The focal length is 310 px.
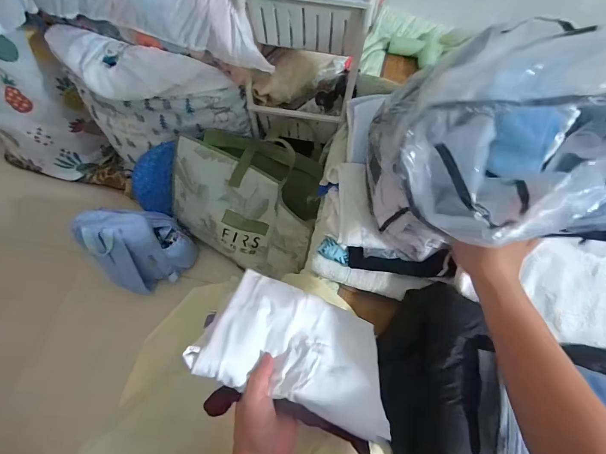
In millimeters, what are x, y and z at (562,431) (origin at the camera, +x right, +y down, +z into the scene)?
(244, 193, 283)

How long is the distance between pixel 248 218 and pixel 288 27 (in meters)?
0.478

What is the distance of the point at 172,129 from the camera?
859 mm

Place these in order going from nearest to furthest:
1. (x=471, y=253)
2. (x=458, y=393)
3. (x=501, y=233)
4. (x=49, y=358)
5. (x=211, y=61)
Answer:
(x=501, y=233) < (x=471, y=253) < (x=458, y=393) < (x=211, y=61) < (x=49, y=358)

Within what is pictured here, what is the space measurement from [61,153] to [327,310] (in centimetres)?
120.4

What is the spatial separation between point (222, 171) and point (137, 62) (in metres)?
0.304

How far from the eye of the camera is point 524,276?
0.516 m

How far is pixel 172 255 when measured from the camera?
995 millimetres

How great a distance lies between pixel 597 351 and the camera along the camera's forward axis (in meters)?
0.465

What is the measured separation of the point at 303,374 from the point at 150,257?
2.527 feet

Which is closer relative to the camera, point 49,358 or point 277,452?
point 277,452

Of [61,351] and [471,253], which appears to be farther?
[61,351]

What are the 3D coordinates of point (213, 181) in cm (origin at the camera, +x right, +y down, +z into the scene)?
(-24.3, -12.3, 86.0)

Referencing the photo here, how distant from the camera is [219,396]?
384 mm

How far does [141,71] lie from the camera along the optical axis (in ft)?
2.425

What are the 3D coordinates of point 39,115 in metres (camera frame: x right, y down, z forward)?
(-0.831, -0.349, 1.008)

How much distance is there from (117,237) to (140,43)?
495 mm

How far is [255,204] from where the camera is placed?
89.2 centimetres

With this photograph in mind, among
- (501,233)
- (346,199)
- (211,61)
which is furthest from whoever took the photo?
(211,61)

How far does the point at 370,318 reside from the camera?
1.962ft

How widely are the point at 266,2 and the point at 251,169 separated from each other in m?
0.370

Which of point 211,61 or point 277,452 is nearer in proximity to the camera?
point 277,452

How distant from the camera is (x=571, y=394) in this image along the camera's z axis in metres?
0.286
